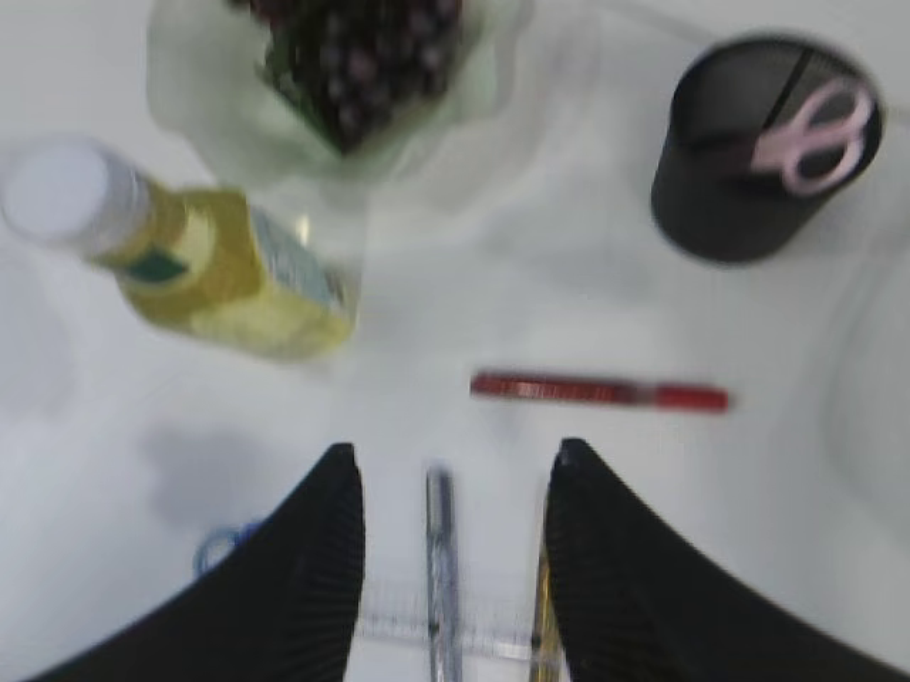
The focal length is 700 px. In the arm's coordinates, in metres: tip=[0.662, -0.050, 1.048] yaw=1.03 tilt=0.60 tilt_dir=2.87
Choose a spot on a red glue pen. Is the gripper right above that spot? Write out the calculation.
Red glue pen: at (597, 391)
Spot straight below the gripper: (526, 430)
Error right in the image ≈ 0.038 m
Error up in the image ≈ 0.020 m
Image right, in the arm's axes = (cos(yaw), sin(yaw)) = (cos(1.03), sin(1.03)) = (0.515, 0.857)
Image up, in the arm's axes = (-sin(yaw), cos(yaw)) = (-0.857, 0.515)
Move = error right * image right + error up * image up = 0.038 * (0.515, 0.857) + 0.020 * (-0.857, 0.515) = (0.002, 0.043) m
Goal = tip + move = (0.662, -0.050) + (0.002, 0.043) = (0.664, -0.007) m
Length of the move = sqrt(0.002^2 + 0.043^2) = 0.043 m
Lined up (within 0.02 m)? 0.043 >= 0.02, so no
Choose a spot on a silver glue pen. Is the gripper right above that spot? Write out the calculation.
Silver glue pen: at (440, 569)
Spot straight below the gripper: (526, 430)
Error right in the image ≈ -0.044 m
Error up in the image ≈ -0.068 m
Image right, in the arm's axes = (cos(yaw), sin(yaw)) = (cos(1.03), sin(1.03)) = (0.515, 0.857)
Image up, in the arm's axes = (-sin(yaw), cos(yaw)) = (-0.857, 0.515)
Move = error right * image right + error up * image up = -0.044 * (0.515, 0.857) + (-0.068) * (-0.857, 0.515) = (0.036, -0.073) m
Goal = tip + move = (0.662, -0.050) + (0.036, -0.073) = (0.698, -0.123) m
Length of the move = sqrt(0.036^2 + (-0.073)^2) = 0.081 m
Lined up (within 0.02 m)? 0.081 >= 0.02, so no
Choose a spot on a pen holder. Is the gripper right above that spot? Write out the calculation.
Pen holder: at (757, 152)
Spot straight below the gripper: (526, 430)
Error right in the image ≈ 0.111 m
Error up in the image ≈ 0.127 m
Image right, in the arm's axes = (cos(yaw), sin(yaw)) = (cos(1.03), sin(1.03)) = (0.515, 0.857)
Image up, in the arm's axes = (-sin(yaw), cos(yaw)) = (-0.857, 0.515)
Move = error right * image right + error up * image up = 0.111 * (0.515, 0.857) + 0.127 * (-0.857, 0.515) = (-0.052, 0.161) m
Goal = tip + move = (0.662, -0.050) + (-0.052, 0.161) = (0.610, 0.111) m
Length of the move = sqrt((-0.052)^2 + 0.161^2) = 0.169 m
Lined up (within 0.02 m)? 0.169 >= 0.02, so no
